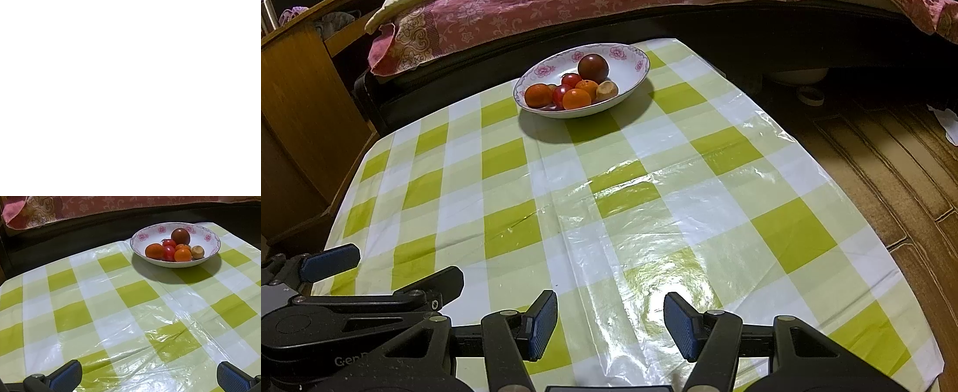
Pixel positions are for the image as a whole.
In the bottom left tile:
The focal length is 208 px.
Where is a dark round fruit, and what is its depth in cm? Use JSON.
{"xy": [179, 235], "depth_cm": 40.5}
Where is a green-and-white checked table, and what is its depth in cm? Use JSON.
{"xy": [120, 316], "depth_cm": 30.4}
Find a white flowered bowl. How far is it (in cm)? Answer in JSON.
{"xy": [211, 243], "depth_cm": 40.7}
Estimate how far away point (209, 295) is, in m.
0.327
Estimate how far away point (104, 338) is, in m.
0.274
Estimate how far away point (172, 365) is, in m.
0.242
